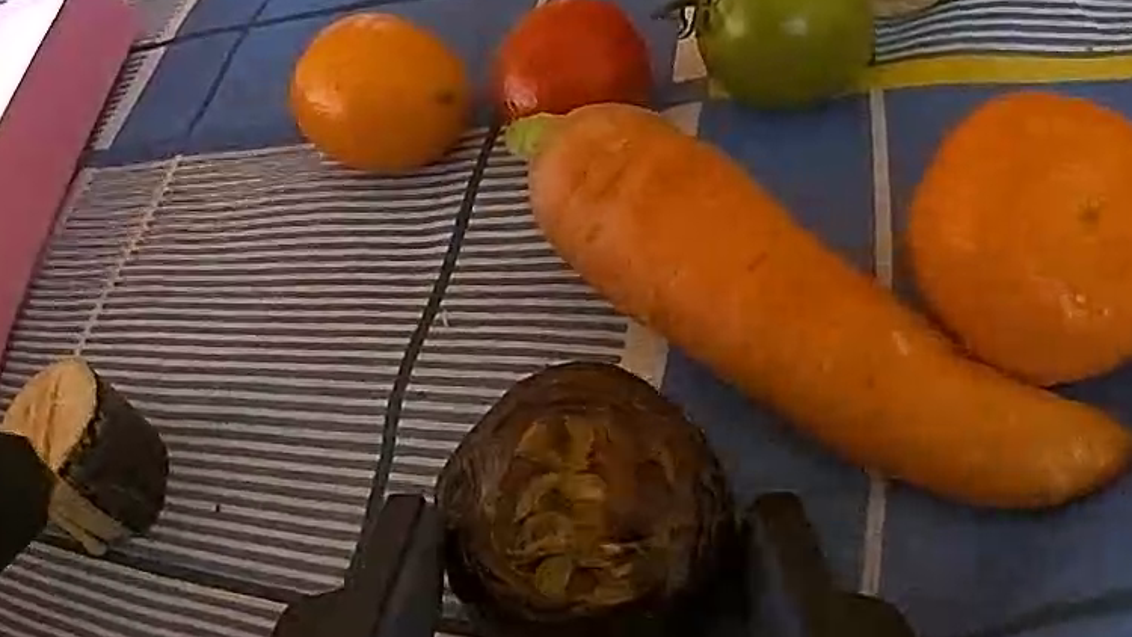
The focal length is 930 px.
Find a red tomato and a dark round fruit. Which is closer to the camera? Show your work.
Red tomato: at (574, 56), depth ≈ 17.0 cm
Dark round fruit: at (589, 532), depth ≈ 10.9 cm
Compare the depths: 10.9 < 17.0
Closer to the camera: dark round fruit
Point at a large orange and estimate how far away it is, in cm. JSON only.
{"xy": [1049, 237], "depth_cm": 10.8}
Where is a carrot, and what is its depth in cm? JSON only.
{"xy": [808, 305], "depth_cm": 12.2}
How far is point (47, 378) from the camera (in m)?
0.156
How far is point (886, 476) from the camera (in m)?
0.119
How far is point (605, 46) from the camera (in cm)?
17.0
